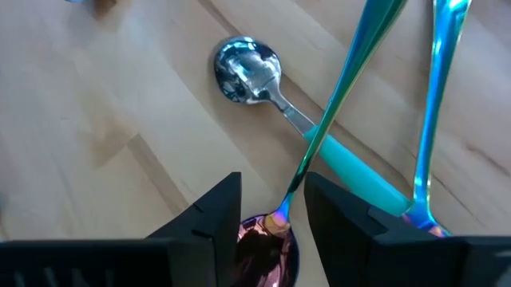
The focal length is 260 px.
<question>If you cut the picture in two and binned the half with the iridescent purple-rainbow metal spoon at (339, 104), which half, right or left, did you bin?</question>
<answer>Right</answer>
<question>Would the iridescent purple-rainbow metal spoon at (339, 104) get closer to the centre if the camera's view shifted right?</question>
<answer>Yes</answer>
